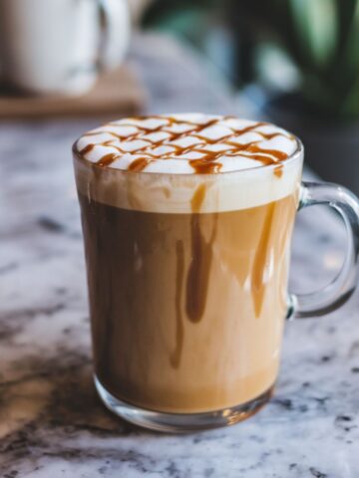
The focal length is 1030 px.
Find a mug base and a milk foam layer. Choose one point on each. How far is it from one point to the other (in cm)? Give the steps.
Mug base: pixel (181, 417), depth ≈ 38.9 cm
Milk foam layer: pixel (181, 169), depth ≈ 35.4 cm
Difference across the image ≈ 9.1 cm
Depth difference = 38.9 - 35.4 = 3.5 cm
Straight-line distance = √(difference across the image² + depth difference²) = √(9.1² + 3.5²) = 9.7 cm
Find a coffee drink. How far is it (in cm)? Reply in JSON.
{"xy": [187, 257], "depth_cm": 36.3}
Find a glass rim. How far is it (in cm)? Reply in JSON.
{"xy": [221, 173], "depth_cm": 35.1}
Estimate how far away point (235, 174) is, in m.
0.35
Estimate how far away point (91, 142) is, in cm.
37.9
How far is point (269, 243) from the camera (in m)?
0.38
